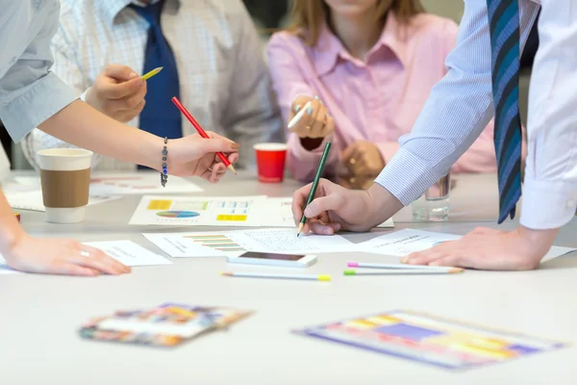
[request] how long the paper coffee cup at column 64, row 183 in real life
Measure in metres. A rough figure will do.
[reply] 0.1
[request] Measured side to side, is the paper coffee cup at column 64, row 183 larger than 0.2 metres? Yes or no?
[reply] no
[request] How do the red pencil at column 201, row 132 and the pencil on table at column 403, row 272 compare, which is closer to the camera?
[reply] pencil on table
